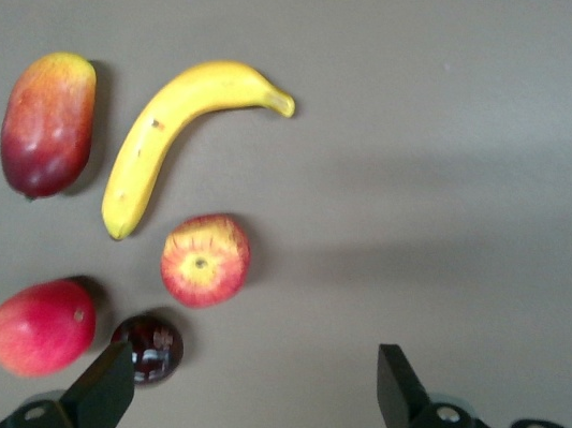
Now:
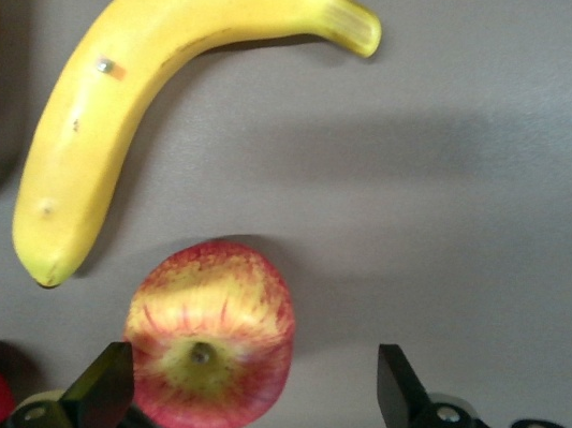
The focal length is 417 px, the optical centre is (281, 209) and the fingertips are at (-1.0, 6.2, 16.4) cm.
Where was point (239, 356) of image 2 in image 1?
[219, 264]
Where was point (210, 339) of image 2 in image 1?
[205, 255]
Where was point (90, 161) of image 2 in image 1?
[145, 171]
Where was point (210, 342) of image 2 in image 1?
[205, 257]
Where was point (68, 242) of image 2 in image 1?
[131, 213]
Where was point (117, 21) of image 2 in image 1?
[161, 101]
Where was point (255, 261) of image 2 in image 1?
[229, 222]
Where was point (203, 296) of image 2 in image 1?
[201, 234]
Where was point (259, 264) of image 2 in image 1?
[230, 223]
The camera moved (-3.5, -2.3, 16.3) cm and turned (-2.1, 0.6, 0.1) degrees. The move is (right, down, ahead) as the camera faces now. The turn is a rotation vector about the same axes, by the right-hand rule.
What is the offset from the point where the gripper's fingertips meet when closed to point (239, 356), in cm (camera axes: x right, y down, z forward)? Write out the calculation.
Same point in image 1: (219, 264)
Lens distortion: small
With the camera's turn undone = (219, 264) rotated by (2.1, -0.6, -0.1) degrees = (215, 249)
Shift in y = 249 - 356 = -107 px
Pixels from centre = 249 - 209 = 40 px
Depth = (focal length * move down - pixels from centre * move ahead) / shift = (417 * (-2.3) - 40 * 16.3) / (-107) = (-959.1 - 652) / (-107) = -1611.1 / (-107) = 15.1 cm
Right of the camera = (x - centre x) * depth / focal length = (239 - 281) * 15.1 / 417 = -1.5 cm
Down from the camera = (y - centre y) * depth / focal length = (356 - 209) * 15.1 / 417 = 5.3 cm
Offset = (right, down, depth) - fingertips = (-1.5, 5.3, 15.1) - (-1.0, 6.2, 16.4) = (-0.5, -0.9, -1.3) cm
Between the fingers? maybe
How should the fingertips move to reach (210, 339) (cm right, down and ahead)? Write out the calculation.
Same point in image 1: (205, 255)
Lens distortion: small
With the camera's turn undone = (205, 255) rotated by (2.1, -0.6, -0.1) degrees = (201, 240)
Shift in y = 240 - 339 = -99 px
Pixels from centre = 240 - 209 = 31 px
Depth = (focal length * move down - pixels from centre * move ahead) / shift = (417 * (-2.3) - 31 * 16.3) / (-99) = (-959.1 - 505.3) / (-99) = -1464.4 / (-99) = 14.8 cm
Right of the camera = (x - centre x) * depth / focal length = (210 - 281) * 14.8 / 417 = -2.5 cm
Down from the camera = (y - centre y) * depth / focal length = (339 - 209) * 14.8 / 417 = 4.6 cm
Offset = (right, down, depth) - fingertips = (-2.5, 4.6, 14.8) - (-1.0, 6.2, 16.4) = (-1.5, -1.6, -1.6) cm
Between the fingers? maybe
